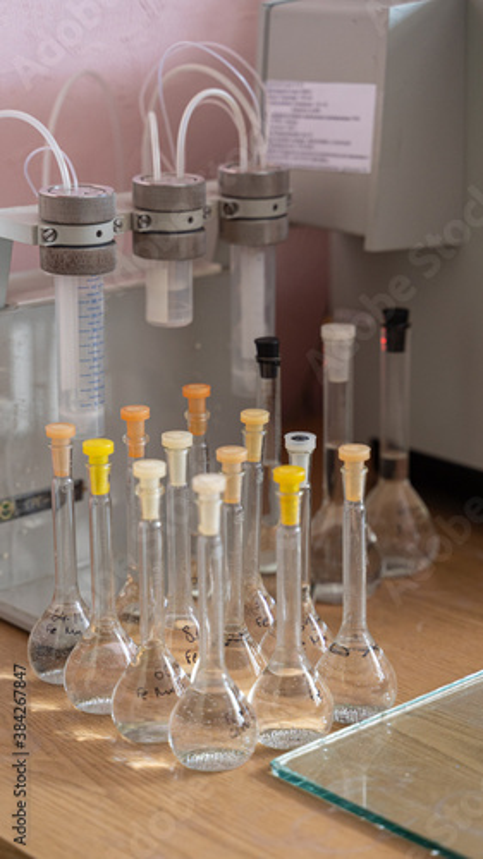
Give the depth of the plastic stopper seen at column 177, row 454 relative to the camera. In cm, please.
Roughly 133 centimetres from the viewpoint.
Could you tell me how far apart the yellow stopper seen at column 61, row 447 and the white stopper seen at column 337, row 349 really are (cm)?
approx 27 centimetres
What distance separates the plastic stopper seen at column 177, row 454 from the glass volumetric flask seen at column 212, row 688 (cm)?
Around 16 centimetres.
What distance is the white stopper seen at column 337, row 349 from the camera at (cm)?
Estimated at 154 centimetres.
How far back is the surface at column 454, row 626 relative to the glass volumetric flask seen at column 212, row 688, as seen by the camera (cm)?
22 centimetres behind.
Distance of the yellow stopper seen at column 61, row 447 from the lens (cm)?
I'd estimate 136 centimetres.
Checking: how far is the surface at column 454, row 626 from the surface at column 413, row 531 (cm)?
About 13 centimetres apart.
